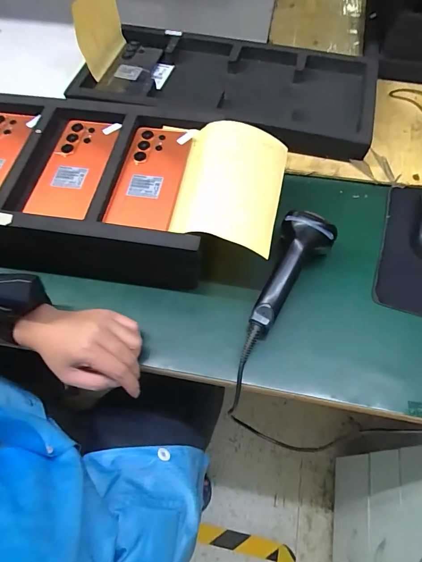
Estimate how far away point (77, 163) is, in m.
0.47
